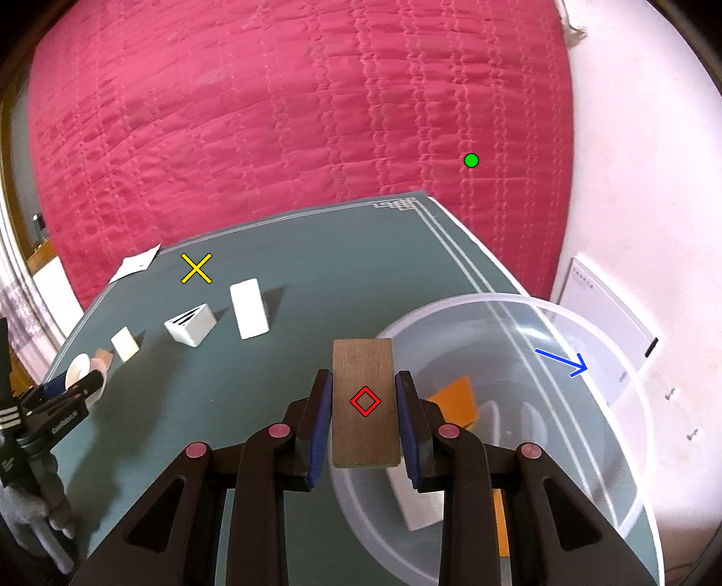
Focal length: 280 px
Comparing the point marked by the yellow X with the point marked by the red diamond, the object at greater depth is the point marked by the yellow X.
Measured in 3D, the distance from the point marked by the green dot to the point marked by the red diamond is 64.7 centimetres.
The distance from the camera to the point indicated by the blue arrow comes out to 18.1 centimetres.
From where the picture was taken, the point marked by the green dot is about 56.2 centimetres away.
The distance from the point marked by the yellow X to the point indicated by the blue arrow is 55.7 centimetres.
